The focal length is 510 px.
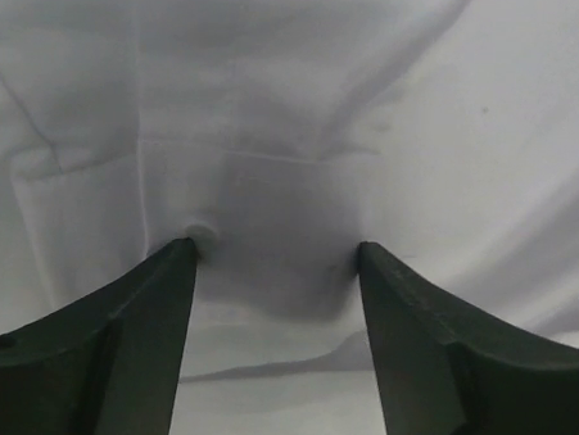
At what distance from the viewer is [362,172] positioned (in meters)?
0.146

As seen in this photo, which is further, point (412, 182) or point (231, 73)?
point (412, 182)

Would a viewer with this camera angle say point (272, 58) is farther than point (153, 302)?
Yes

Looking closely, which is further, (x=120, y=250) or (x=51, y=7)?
(x=120, y=250)

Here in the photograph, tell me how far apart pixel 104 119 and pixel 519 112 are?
0.117 metres

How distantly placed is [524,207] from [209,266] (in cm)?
10.1

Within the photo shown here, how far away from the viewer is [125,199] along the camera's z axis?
0.139m

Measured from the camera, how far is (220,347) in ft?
0.554

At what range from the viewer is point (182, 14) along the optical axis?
0.402 feet

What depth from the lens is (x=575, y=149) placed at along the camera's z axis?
0.155 meters

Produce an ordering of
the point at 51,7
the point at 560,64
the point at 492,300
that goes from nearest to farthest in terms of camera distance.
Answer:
the point at 51,7 < the point at 560,64 < the point at 492,300

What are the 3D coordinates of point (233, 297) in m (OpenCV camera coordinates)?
(-0.017, 0.024, 0.156)

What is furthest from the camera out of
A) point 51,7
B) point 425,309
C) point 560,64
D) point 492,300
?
point 492,300

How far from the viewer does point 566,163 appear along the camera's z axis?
0.157 metres

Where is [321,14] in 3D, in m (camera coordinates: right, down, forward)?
(0.008, -0.052, 0.127)

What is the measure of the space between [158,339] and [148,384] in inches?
0.40

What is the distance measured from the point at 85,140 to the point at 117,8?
3.5 cm

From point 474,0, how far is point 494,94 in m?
0.027

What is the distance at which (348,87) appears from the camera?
13.5cm

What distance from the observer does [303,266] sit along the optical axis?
0.505ft

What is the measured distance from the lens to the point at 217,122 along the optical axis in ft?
0.433

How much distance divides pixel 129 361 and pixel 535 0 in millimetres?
133

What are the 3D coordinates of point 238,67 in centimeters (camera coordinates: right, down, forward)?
(-1.3, -3.9, 12.8)
